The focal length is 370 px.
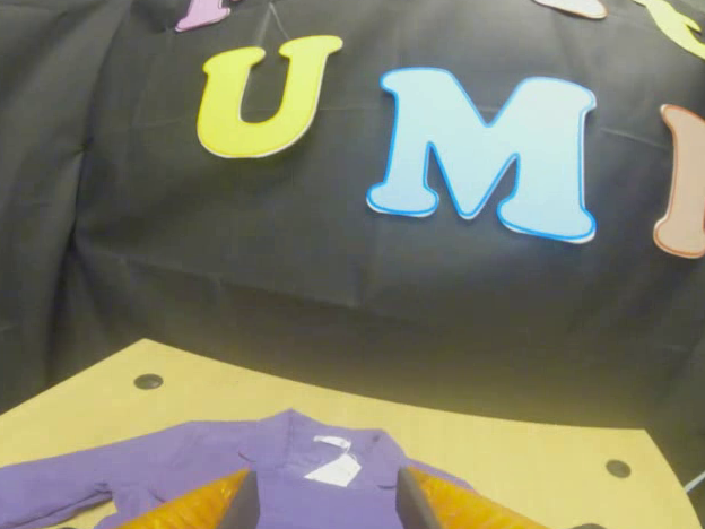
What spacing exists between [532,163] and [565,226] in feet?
0.381

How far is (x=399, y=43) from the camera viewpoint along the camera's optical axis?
549 millimetres

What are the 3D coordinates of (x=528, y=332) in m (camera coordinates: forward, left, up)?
(0.519, -0.281, -0.114)

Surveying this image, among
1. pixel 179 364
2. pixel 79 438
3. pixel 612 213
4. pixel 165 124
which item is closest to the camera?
pixel 79 438

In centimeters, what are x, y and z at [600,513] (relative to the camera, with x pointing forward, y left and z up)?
(28.5, -34.7, -35.6)

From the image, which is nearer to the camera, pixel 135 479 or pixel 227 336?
pixel 135 479

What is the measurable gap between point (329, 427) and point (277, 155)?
1.706ft

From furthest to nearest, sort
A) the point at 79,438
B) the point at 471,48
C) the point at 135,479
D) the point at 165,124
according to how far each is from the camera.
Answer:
the point at 165,124 → the point at 471,48 → the point at 79,438 → the point at 135,479

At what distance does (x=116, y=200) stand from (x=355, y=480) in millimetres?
832

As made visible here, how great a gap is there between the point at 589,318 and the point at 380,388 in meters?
0.384

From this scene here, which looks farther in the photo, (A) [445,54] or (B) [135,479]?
(A) [445,54]

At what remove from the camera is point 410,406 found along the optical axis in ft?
1.872

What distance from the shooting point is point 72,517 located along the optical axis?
203 mm

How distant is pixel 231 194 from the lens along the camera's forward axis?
2.104 feet

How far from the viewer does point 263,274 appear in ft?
2.074

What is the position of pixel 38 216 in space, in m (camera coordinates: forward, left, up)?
(0.732, 0.870, 0.194)

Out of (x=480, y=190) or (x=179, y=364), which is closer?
(x=480, y=190)

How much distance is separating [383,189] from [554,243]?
0.281 metres

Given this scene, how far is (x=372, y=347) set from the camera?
1.945 feet

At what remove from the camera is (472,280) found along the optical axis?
0.534m

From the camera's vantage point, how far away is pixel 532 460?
422 millimetres

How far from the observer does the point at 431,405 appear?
1.896 feet

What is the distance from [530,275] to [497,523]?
48.8cm
